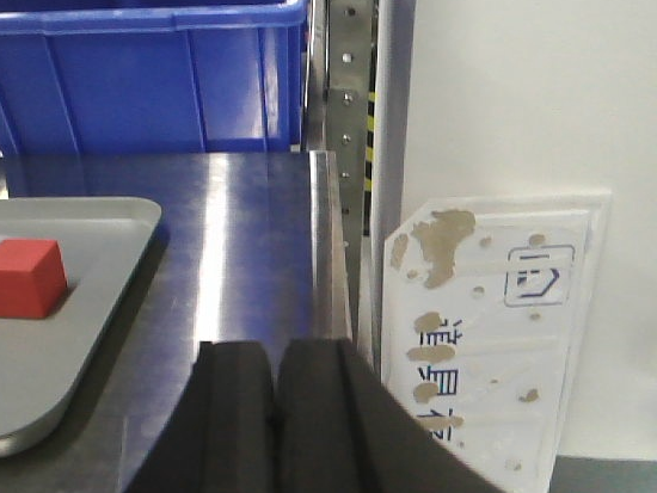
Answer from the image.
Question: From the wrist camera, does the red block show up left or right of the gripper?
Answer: left

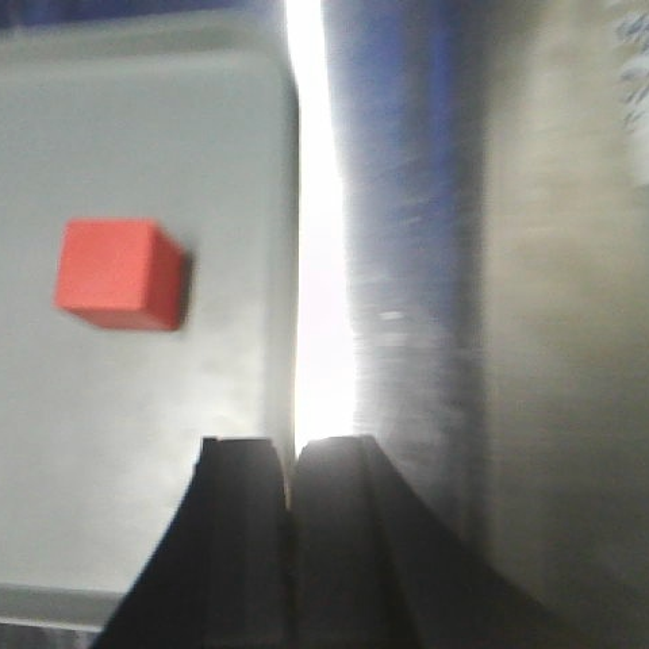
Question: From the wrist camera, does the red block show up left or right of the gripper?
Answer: left

